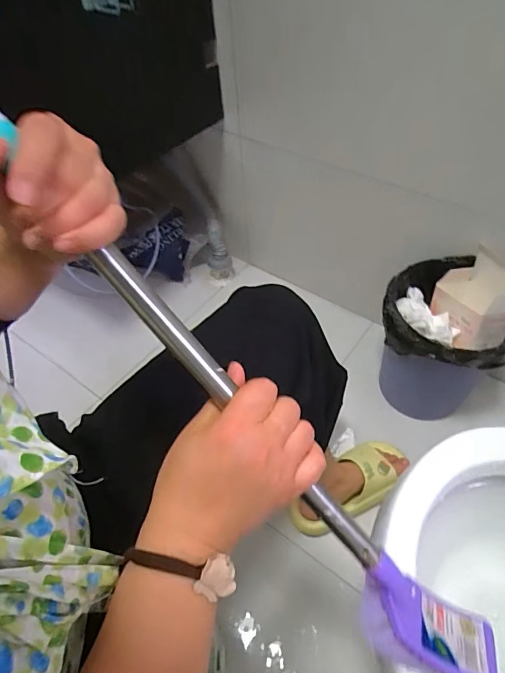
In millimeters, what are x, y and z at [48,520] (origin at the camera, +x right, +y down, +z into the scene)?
(-107, 97, 227)

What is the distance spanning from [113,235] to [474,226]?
84.4cm

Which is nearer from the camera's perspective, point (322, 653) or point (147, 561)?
point (147, 561)

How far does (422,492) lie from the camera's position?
16.81 inches

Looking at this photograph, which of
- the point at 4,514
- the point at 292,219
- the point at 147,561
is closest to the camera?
the point at 4,514

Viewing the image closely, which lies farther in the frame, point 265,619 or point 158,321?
point 265,619

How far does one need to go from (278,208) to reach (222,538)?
0.929 metres

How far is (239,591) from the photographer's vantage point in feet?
2.471

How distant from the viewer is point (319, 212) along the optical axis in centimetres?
100.4

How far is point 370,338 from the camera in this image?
1.078 meters

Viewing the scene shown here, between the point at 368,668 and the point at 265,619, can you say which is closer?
the point at 368,668

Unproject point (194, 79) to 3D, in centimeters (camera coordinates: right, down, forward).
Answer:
(-12.0, -54.1, 90.5)

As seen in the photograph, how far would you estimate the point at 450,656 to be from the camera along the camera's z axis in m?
0.312

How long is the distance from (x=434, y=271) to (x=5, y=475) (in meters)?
0.809

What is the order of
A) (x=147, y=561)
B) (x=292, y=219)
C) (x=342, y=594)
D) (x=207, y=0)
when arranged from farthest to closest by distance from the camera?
(x=292, y=219), (x=207, y=0), (x=342, y=594), (x=147, y=561)

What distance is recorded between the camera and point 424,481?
43.2cm

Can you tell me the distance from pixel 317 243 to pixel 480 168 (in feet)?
1.386

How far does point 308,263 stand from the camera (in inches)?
45.58

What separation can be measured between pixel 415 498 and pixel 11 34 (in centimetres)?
98.5

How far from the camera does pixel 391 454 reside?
2.704 ft

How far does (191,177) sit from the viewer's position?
1.152 metres

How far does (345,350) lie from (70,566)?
3.026 feet

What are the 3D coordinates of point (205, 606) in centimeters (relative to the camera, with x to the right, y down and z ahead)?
(-2.6, 15.4, 24.1)
